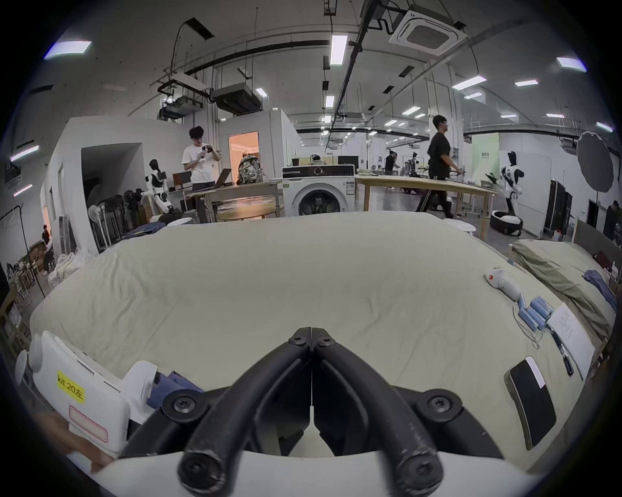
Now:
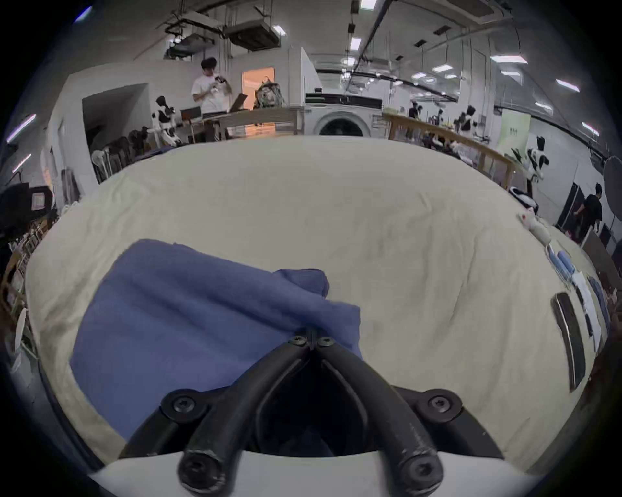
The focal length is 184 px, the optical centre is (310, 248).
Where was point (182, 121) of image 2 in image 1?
[174, 185]
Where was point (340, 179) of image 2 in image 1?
[300, 293]
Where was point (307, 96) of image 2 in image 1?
[284, 171]
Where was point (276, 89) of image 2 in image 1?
[256, 164]
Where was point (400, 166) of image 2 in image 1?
[362, 256]
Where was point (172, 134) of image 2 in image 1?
[165, 199]
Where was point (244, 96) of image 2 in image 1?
[228, 170]
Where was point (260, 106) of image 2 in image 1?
[242, 181]
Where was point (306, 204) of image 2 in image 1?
[266, 329]
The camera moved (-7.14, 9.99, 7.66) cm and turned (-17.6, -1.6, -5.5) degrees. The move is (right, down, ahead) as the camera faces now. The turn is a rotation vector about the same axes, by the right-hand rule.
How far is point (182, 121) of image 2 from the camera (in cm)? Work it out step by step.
Same point in image 1: (174, 185)
Lens distortion: too large to triangulate
Estimated depth ≈ 346.1 cm
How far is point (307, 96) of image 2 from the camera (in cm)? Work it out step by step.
Same point in image 1: (284, 171)
Lens distortion: too large to triangulate
Estimated depth ≈ 105.9 cm
